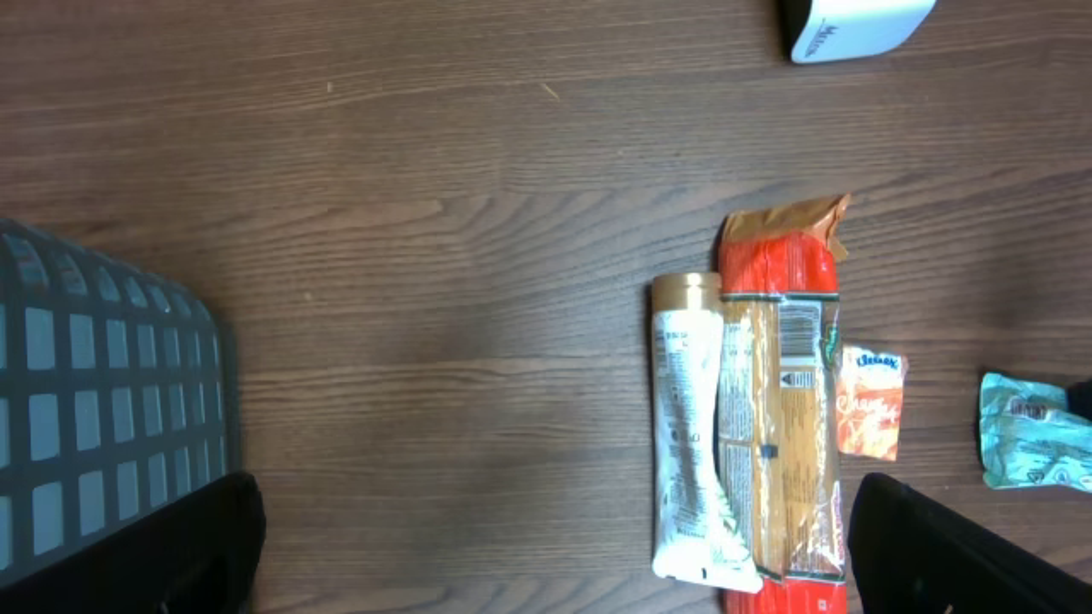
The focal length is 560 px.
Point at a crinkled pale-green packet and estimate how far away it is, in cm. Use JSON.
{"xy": [1036, 437], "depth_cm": 38.8}
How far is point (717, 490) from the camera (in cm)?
35.7
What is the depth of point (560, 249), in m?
0.420
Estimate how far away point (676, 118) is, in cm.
42.9
